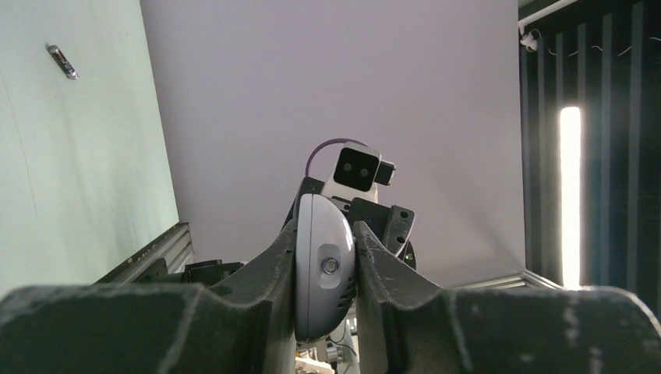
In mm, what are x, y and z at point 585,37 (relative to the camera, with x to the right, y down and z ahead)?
(1452, -867, 1912)

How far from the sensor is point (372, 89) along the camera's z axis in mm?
828

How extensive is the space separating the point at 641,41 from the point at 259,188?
2.12m

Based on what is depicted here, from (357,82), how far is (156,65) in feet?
1.51

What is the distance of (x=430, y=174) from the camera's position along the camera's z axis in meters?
0.88

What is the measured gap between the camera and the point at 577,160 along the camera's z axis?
6.807 ft

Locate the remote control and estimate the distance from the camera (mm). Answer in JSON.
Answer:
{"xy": [323, 273], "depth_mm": 101}

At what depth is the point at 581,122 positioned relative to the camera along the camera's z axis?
1.99m

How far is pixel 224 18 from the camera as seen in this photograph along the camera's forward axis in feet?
2.48

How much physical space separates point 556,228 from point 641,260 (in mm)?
502

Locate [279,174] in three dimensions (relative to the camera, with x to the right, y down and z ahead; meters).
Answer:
(-0.131, -0.031, 0.821)

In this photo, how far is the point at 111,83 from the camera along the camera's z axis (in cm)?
51.9

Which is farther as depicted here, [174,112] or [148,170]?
[174,112]

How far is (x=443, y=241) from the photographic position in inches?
35.94

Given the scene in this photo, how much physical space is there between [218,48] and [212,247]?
1.538ft

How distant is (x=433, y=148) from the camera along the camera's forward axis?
0.87m

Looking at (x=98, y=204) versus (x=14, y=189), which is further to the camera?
(x=98, y=204)

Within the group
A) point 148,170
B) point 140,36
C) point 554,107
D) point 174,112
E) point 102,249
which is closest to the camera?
point 102,249
